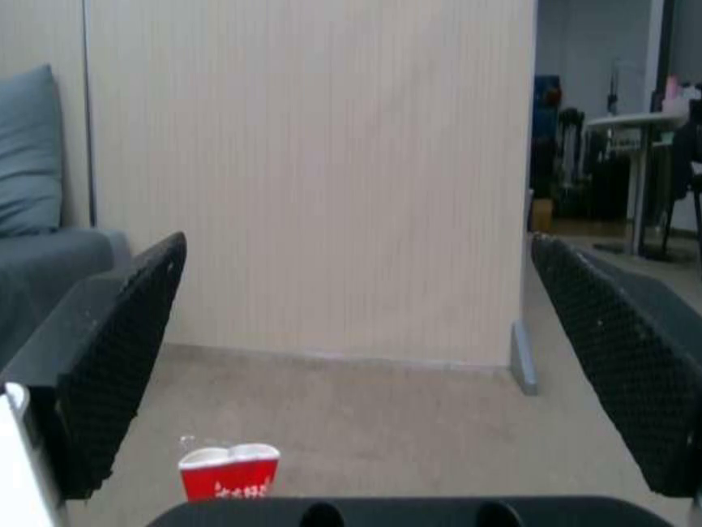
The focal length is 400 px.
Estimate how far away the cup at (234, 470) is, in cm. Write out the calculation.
Real span ≈ 14.0 cm
Edge pixels: (180, 474), (277, 467)
Span in pixels = √((277 - 180)² + (474 - 467)²) = 97 px
Depth = focal length · real span / span in pixels = 400 · 14.0 / 97 = 57.7 cm
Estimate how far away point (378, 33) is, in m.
1.104
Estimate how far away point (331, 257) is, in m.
1.206
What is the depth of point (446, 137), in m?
1.123
